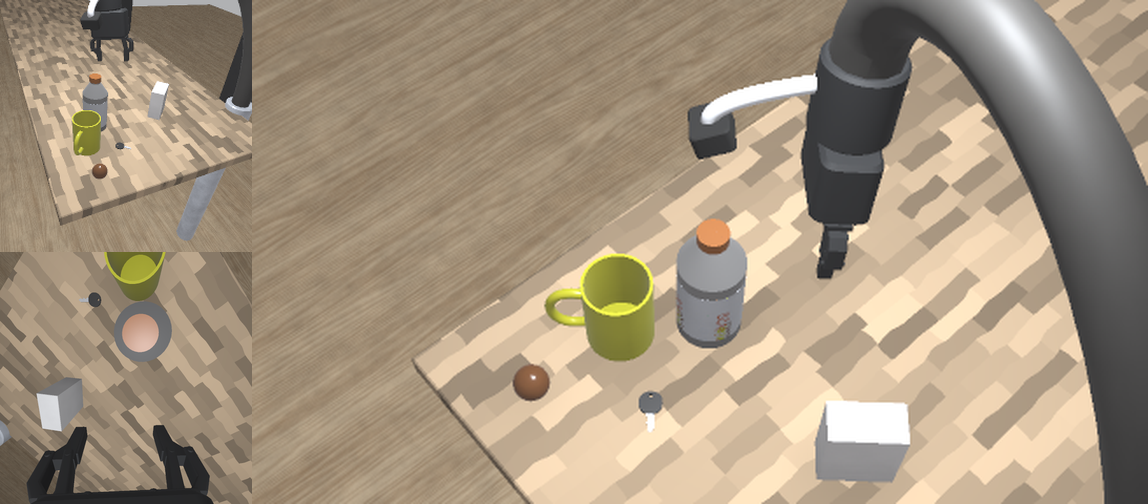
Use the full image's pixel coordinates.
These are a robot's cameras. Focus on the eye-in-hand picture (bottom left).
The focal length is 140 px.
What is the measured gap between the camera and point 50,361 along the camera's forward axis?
306 mm

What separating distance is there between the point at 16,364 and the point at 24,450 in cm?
184.7

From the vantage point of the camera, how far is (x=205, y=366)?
262 mm

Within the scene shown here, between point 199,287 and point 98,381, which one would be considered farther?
point 98,381

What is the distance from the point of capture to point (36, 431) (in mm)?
378

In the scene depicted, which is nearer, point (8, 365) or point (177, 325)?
point (177, 325)

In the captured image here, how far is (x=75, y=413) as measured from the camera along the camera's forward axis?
0.292 m

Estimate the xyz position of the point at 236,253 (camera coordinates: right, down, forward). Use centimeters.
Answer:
(65.7, -74.0, 81.4)

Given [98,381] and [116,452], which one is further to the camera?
[116,452]

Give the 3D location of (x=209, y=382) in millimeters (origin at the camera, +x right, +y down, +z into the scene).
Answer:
(165, 9, 270)

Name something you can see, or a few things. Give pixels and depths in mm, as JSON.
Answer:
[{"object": "key", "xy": [92, 299], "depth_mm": 251}, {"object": "box", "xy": [60, 403], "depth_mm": 233}, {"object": "bottle", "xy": [142, 331], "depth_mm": 112}, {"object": "mug", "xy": [136, 271], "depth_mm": 227}]

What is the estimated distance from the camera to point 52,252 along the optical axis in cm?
24.0

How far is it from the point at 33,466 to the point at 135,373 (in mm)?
2120

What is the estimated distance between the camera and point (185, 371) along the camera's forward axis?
0.886ft

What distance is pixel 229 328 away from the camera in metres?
0.237

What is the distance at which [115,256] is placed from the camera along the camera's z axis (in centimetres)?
18.5

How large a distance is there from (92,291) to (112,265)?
0.278 feet

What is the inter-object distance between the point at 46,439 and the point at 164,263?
1.589ft
